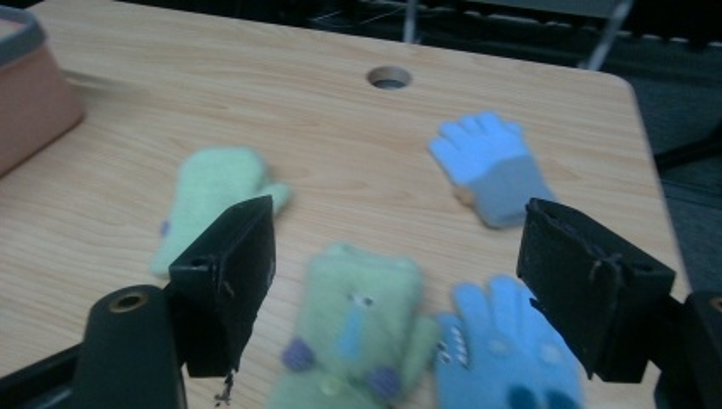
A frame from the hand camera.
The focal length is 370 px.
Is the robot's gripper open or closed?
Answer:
Open
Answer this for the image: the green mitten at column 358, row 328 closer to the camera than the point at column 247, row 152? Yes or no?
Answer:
yes
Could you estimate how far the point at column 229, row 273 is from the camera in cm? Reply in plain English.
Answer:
It's roughly 6.7cm from the lens.
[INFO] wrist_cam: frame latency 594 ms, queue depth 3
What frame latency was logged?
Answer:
The logged frame latency was 594 ms.
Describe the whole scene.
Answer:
Two green mittens and two blue gloves lie spread out on a light wood-grain table, with black gripper fingers in the foreground. A pinkish container with a grey rim sits at the left edge, and there is a round hole in the tabletop near the back. The floor beyond the table is dark.
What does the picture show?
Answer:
A robot gripper is held over a wooden table with two green mittens and two blue gloves on it.
